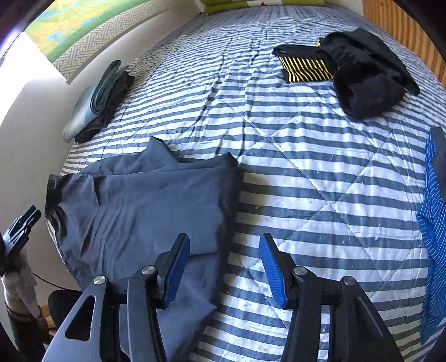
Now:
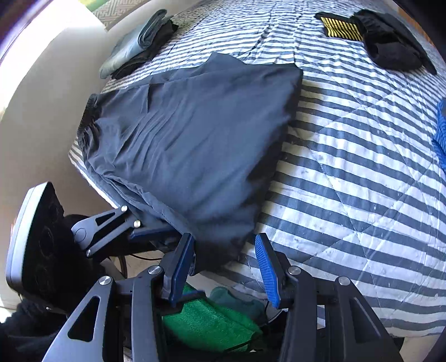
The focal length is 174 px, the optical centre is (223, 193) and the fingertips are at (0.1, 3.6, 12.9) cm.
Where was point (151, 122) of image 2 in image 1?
[104, 220]
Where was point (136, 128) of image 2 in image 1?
[92, 223]
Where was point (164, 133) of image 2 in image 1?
[113, 239]
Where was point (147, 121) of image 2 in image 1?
[101, 216]
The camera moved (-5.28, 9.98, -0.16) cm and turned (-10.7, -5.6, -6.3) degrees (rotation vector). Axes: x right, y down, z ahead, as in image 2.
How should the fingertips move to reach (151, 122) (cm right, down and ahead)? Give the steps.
In image 1: (104, 220)
Lens distortion: too large to triangulate
Estimated depth ≈ 24.3 cm
Right of the camera ≈ -11.5 cm
Down from the camera ≈ -11.4 cm
Offset = (right, down, depth) - fingertips = (-11.5, -11.4, 24.3) - (0.1, 3.6, 12.9) = (-11.6, -15.0, 11.4) cm
Between the fingers? no
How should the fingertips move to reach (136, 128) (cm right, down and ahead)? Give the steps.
In image 1: (92, 223)
Lens distortion: too large to triangulate
Estimated depth ≈ 25.3 cm
Right of the camera ≈ -14.8 cm
Down from the camera ≈ -11.1 cm
Offset = (right, down, depth) - fingertips = (-14.8, -11.1, 25.3) - (0.1, 3.6, 12.9) = (-14.9, -14.7, 12.4) cm
Between the fingers? no
